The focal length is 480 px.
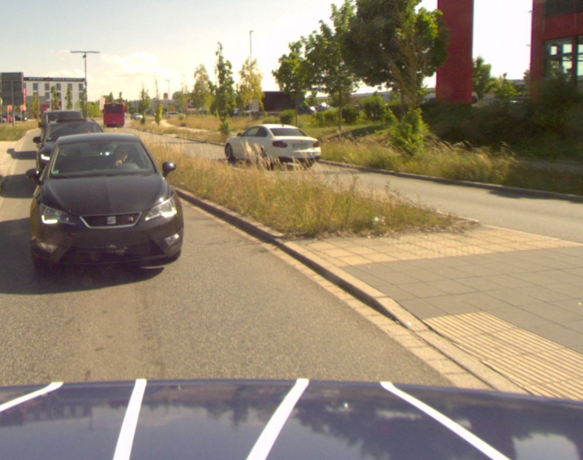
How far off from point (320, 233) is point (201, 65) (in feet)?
169

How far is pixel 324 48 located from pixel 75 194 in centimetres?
2665

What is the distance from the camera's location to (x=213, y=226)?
7760mm

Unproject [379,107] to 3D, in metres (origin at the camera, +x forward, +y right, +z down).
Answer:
(36.27, 5.76, -8.73)

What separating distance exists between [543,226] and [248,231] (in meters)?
4.73

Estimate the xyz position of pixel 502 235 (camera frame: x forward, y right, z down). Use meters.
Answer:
(8.18, 2.78, -0.02)

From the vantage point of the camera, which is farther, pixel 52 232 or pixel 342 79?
pixel 342 79

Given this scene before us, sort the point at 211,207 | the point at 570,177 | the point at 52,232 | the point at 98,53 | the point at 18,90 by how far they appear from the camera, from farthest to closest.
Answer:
the point at 18,90 → the point at 98,53 → the point at 570,177 → the point at 211,207 → the point at 52,232

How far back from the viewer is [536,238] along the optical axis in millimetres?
8168

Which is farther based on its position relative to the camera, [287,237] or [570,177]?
[570,177]

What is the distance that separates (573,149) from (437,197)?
10208mm

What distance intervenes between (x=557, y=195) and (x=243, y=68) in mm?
34701

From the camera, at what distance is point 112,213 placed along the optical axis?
178 inches

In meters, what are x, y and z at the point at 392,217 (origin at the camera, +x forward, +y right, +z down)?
(7.70, 1.30, -0.23)

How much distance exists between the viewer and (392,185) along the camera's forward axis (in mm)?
13879

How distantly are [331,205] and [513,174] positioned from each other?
725 centimetres

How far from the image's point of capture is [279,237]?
21.6 ft

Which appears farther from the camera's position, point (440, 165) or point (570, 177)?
point (440, 165)

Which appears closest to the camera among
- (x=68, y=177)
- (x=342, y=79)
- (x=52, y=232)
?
(x=52, y=232)

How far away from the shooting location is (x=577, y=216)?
34.2 ft

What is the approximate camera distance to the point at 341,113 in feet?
120

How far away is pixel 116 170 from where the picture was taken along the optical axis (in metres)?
6.19

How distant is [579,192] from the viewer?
39.2ft
